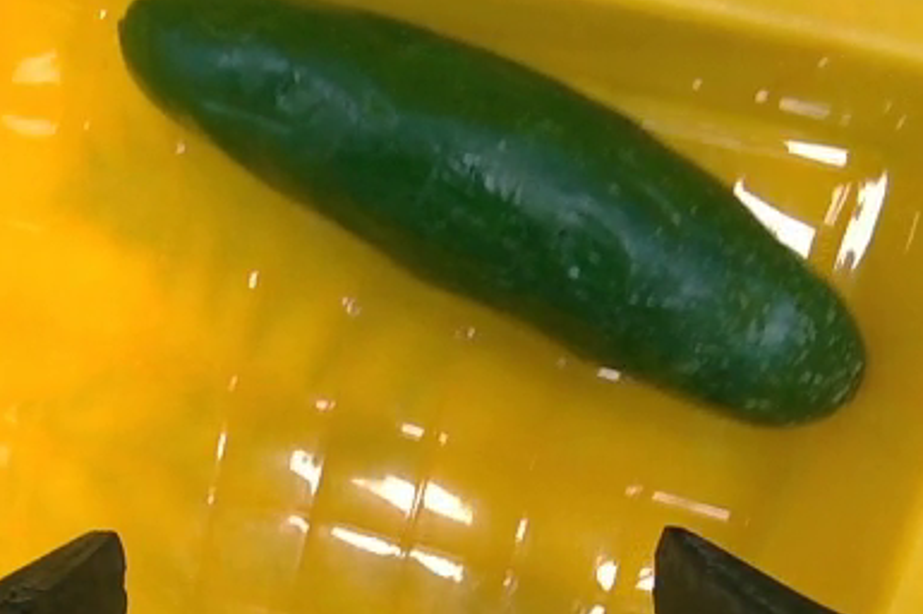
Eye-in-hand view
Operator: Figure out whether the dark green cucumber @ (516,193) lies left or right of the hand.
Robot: right
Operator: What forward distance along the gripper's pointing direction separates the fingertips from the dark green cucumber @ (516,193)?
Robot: about 6.5 cm
